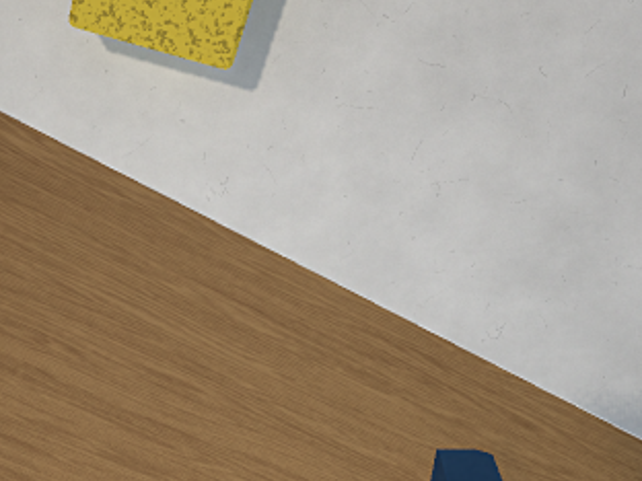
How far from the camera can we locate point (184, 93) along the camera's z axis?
45.0 cm

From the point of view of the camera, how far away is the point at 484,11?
442 mm

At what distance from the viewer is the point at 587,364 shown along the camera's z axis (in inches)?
21.89

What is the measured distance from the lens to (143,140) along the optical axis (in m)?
0.461

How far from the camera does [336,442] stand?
1635mm

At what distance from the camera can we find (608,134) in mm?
480

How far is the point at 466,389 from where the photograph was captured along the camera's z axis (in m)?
1.590

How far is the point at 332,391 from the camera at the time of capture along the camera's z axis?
61.93 inches

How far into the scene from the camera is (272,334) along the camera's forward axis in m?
1.502

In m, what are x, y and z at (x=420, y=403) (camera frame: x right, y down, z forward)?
(0.162, 0.269, 1.600)
